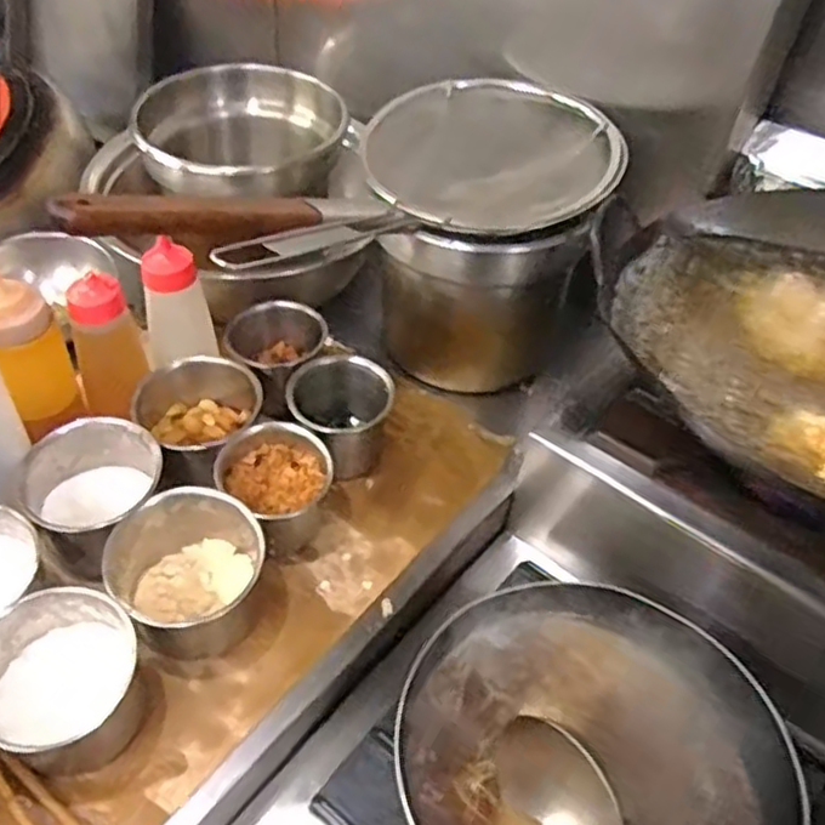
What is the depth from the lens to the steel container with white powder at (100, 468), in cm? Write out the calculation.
Opposite edges: (21, 472), (161, 472)
Physical size across the line of sight ≈ 12.5 cm
Size in the image = 161 − 21 = 140 px
Focal length ≈ 810 px
Distance = focal length × physical size ÷ size in the image = 810 × 12.5 ÷ 140 = 72.3 cm
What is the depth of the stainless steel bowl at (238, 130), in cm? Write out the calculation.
Opposite edges: (127, 125), (349, 123)
Physical size across the line of sight ≈ 25.2 cm
Size in the image = √((349 − 127)² + (125 − 123)²) = 222 px
Distance = focal length × physical size ÷ size in the image = 810 × 25.2 ÷ 222 = 91.9 cm
